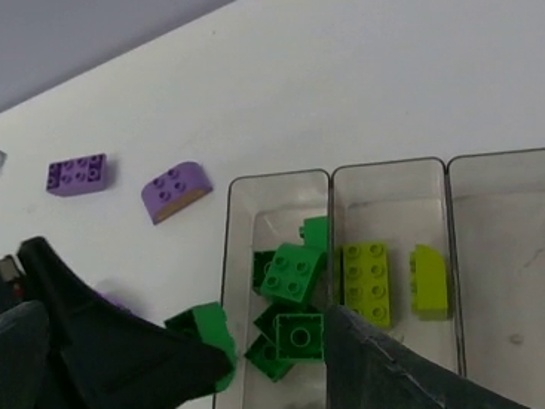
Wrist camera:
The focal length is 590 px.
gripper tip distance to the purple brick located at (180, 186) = 37.9 centimetres.
